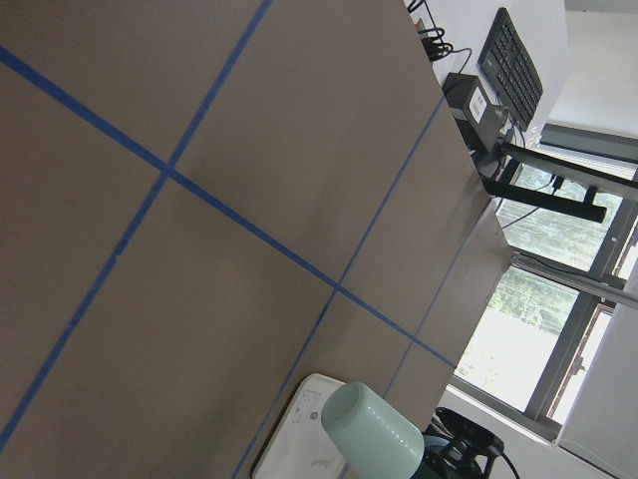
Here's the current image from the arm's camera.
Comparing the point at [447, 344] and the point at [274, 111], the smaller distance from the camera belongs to the point at [274, 111].
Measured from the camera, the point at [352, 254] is 31.5 in away.
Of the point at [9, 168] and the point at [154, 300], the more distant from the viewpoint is the point at [154, 300].
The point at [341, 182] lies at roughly 28.0 in from the camera.
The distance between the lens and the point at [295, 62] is 22.3 in.
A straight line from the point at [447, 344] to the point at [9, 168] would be 45.3 in long.
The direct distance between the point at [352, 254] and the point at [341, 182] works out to 5.8 in.
